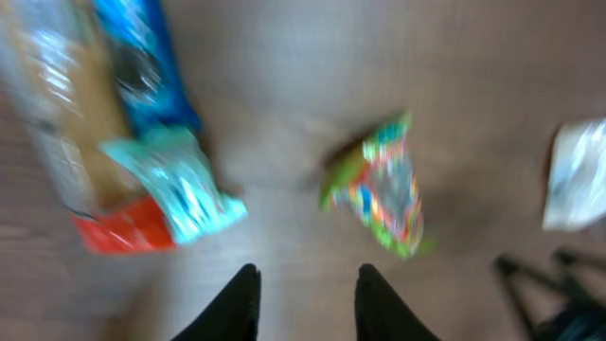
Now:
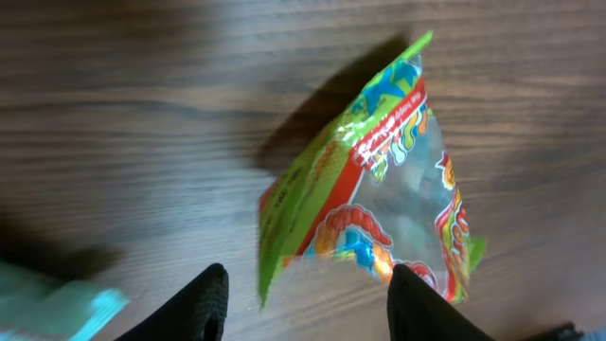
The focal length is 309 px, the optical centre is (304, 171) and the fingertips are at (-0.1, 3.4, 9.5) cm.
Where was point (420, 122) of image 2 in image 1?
[402, 159]
